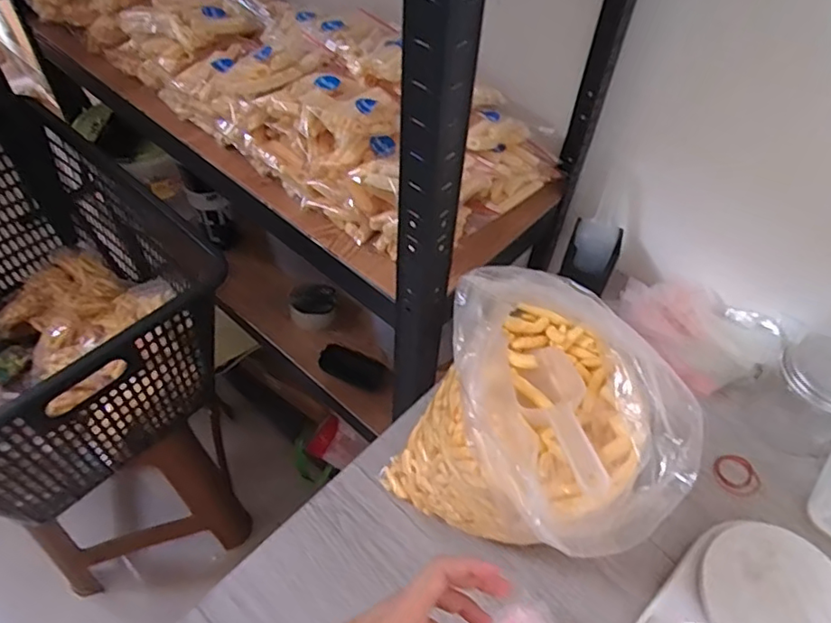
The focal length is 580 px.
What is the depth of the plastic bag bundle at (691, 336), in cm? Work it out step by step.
Endpoints: (626, 285), (778, 362)
True span ≈ 20.1 cm
Apparent span = √((778 − 626)² + (362 − 285)²) = 170 px
Distance from the camera = focal length × true span ÷ apparent span = 580 × 20.1 ÷ 170 = 68.6 cm
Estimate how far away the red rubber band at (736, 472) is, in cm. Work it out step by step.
Endpoints: (714, 474), (758, 474)
True span ≈ 4.6 cm
Apparent span = 758 − 714 = 44 px
Distance from the camera = focal length × true span ÷ apparent span = 580 × 4.6 ÷ 44 = 60.6 cm
